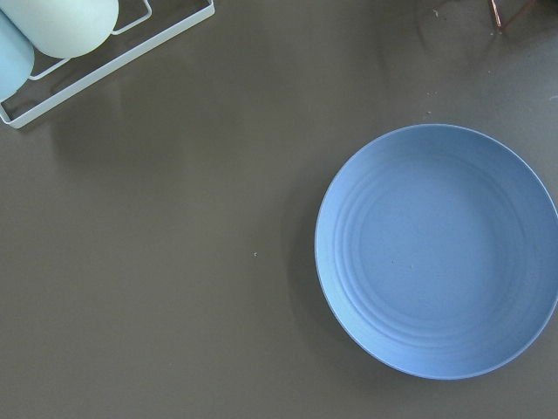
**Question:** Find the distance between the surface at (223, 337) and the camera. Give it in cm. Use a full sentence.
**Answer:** Looking through the camera, the surface at (223, 337) is about 36.9 centimetres away.

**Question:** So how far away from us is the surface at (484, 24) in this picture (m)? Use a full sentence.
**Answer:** The surface at (484, 24) appears at a camera distance of 0.413 metres.

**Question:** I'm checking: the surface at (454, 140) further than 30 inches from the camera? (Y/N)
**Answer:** N.

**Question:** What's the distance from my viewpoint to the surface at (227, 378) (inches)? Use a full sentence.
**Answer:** The distance from the camera to the surface at (227, 378) is 14.3 inches.

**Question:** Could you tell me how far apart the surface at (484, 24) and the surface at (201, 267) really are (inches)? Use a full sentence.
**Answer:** The direct distance between the surface at (484, 24) and the surface at (201, 267) works out to 14.7 inches.

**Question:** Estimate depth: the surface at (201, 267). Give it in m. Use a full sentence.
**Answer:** The range from the camera to the surface at (201, 267) is 0.377 metres.

